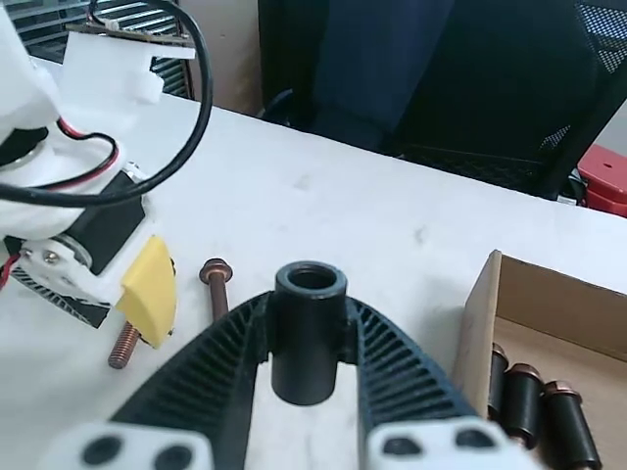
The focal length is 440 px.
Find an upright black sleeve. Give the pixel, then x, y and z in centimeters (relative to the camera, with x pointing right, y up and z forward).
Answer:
(311,332), at (-0.3, -2.6, 11.9)

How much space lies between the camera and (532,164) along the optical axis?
2.075 feet

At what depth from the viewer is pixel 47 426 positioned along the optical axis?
203mm

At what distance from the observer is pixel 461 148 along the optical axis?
613 millimetres

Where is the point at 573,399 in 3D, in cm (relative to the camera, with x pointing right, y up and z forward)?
(13.5, -8.8, 23.8)

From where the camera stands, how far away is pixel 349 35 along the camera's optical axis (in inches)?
18.43

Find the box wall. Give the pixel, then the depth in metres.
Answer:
[479, 314], 0.252 metres

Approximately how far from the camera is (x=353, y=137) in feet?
1.725

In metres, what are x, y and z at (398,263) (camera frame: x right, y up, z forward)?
(0.059, -0.022, 0.338)

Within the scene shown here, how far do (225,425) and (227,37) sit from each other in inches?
62.78

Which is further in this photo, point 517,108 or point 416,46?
point 517,108

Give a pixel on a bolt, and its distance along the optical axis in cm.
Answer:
(215,284), 27.5 cm

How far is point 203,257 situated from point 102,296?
0.504 ft

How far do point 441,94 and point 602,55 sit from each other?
181 millimetres

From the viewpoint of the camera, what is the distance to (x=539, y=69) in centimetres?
51.8

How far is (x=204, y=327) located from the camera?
26.1cm

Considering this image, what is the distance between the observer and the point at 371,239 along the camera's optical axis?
357 mm

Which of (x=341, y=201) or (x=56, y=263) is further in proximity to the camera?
(x=341, y=201)

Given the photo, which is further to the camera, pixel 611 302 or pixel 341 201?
pixel 341 201

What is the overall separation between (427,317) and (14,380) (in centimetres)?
23.7
